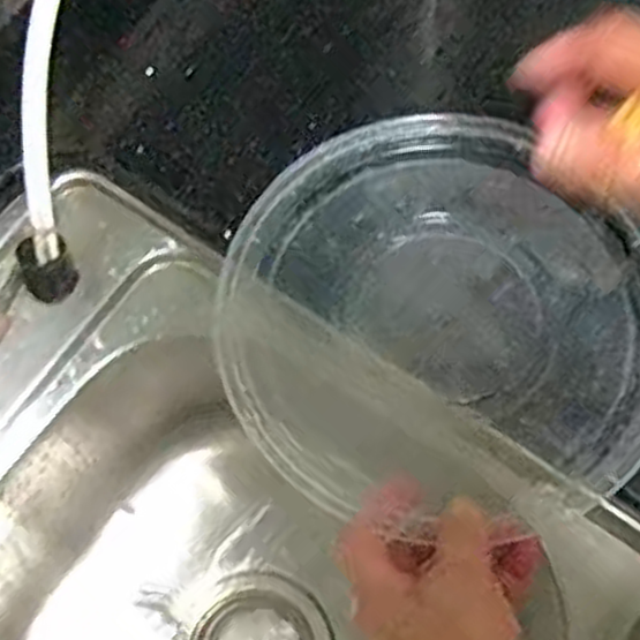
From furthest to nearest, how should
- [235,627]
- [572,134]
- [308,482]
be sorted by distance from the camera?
[235,627] > [308,482] > [572,134]

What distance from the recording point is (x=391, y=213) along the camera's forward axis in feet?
1.607

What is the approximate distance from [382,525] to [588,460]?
112 mm

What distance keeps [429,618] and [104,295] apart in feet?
0.864

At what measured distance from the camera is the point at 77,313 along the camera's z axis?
20.08 inches

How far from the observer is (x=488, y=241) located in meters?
0.483

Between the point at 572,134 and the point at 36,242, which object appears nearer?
the point at 572,134

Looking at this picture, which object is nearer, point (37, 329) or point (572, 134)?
point (572, 134)

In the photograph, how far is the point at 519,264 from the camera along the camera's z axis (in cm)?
47.6

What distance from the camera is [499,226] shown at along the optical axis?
485 mm

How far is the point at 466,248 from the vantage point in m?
0.481

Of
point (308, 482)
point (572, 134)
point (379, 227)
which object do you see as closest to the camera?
point (572, 134)

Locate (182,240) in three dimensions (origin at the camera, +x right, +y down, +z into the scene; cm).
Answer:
(-7.9, -4.5, 51.7)

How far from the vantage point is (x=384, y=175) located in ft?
1.630

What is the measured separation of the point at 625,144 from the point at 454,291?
152mm

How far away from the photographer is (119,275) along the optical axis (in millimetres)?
508

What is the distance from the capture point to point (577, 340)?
1.509ft

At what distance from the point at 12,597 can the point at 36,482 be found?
100 mm

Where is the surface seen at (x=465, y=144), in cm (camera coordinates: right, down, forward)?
(8.1, -9.7, 50.0)

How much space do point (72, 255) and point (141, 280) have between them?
0.142 ft

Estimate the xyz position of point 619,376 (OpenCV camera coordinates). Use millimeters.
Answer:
(152, 29, 451)

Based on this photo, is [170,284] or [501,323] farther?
[170,284]
